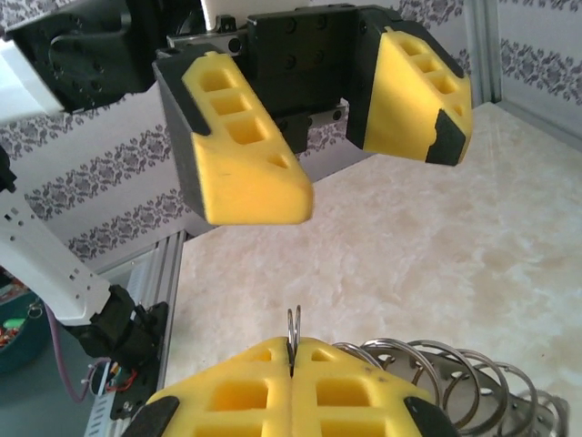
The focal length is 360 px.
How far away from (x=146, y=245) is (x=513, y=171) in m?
0.759

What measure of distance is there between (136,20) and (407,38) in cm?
14.5

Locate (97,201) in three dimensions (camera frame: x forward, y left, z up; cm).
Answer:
(76.8, 41.8, 4.5)

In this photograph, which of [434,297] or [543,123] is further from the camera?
[543,123]

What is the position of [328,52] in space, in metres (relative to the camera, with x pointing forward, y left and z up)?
(0.168, -0.018, 0.080)

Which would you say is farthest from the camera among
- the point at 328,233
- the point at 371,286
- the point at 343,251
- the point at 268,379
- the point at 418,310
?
the point at 328,233

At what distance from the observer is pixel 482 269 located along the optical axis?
456 mm

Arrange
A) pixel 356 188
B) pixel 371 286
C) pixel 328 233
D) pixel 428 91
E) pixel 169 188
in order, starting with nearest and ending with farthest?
pixel 428 91
pixel 371 286
pixel 328 233
pixel 356 188
pixel 169 188

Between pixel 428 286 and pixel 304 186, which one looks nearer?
pixel 304 186

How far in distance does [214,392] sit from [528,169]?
615 mm

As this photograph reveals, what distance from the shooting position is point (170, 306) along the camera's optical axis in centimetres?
65.9

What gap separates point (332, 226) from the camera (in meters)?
0.635

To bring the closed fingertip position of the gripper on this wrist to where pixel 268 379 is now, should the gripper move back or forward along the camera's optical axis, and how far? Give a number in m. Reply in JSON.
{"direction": "back", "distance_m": 0.023}

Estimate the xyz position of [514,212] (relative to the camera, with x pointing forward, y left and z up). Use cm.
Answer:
(49.7, -31.2, 1.4)

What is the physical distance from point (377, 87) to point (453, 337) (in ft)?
1.133

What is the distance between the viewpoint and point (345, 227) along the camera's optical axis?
62.0 cm

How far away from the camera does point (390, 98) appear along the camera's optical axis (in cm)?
16.1

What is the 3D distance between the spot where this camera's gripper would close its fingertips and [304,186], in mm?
47

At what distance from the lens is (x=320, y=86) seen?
0.584 feet

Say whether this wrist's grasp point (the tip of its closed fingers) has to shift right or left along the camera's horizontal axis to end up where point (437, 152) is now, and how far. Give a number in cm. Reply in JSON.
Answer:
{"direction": "right", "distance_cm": 5.9}

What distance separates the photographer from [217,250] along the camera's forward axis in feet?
2.371

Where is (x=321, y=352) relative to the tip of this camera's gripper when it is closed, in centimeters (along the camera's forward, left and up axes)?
(-1.2, -0.6, 0.5)

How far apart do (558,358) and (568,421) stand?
0.060 meters

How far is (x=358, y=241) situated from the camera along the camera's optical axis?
22.89 inches

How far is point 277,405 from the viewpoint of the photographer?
6.2 centimetres

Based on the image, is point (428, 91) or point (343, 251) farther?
point (343, 251)

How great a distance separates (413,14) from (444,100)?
62.1cm
